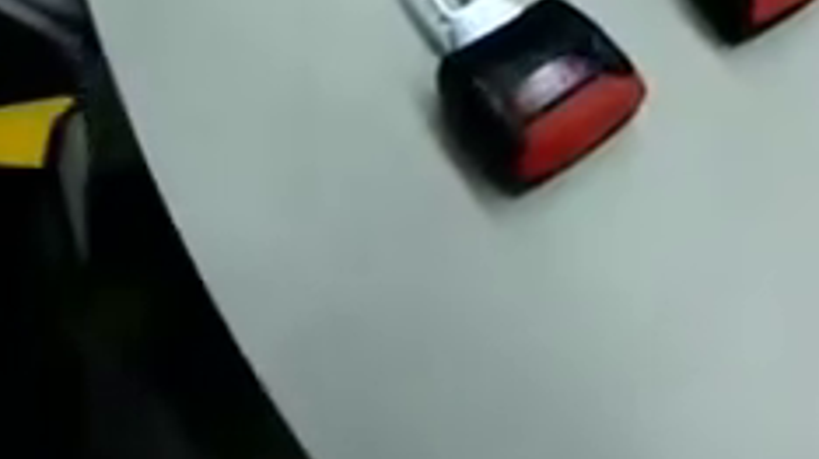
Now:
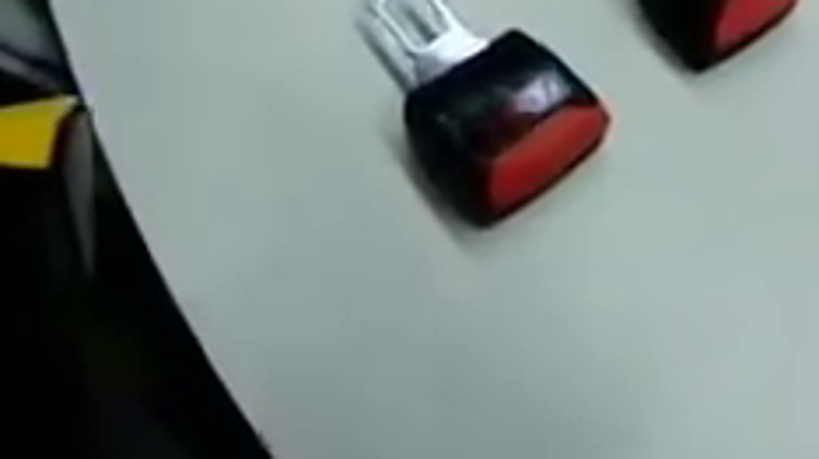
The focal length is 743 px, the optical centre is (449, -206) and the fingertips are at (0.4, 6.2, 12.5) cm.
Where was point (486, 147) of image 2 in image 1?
[521, 115]
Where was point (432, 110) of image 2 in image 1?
[466, 75]
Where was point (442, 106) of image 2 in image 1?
[477, 72]
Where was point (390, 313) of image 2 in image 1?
[416, 284]
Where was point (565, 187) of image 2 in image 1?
[597, 158]
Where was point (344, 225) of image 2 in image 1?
[373, 193]
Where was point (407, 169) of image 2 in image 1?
[439, 136]
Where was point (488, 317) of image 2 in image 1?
[514, 292]
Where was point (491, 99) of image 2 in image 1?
[527, 66]
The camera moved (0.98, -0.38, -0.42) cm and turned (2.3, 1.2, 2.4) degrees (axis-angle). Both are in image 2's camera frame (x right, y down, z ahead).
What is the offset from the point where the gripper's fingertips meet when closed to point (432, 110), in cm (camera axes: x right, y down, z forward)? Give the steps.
Match in image 1: (466, 75)
Lens distortion: too large to triangulate
Depth ≈ 20.6 cm
Right of the camera ≈ -0.5 cm
Down from the camera ≈ 9.4 cm
Offset = (right, down, depth) - fingertips = (-0.5, 9.4, 20.6) - (0.4, 6.2, 12.5) = (-0.9, 3.2, 8.1) cm
Would the fingertips close on that exact spot? no
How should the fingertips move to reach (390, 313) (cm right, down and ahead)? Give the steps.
Match in image 1: (416, 284)
Lens distortion: too large to triangulate
Depth ≈ 17.8 cm
Right of the camera ≈ -1.7 cm
Down from the camera ≈ 15.2 cm
Offset = (right, down, depth) - fingertips = (-1.7, 15.2, 17.8) - (0.4, 6.2, 12.5) = (-2.1, 9.0, 5.3) cm
Would the fingertips close on that exact spot? no
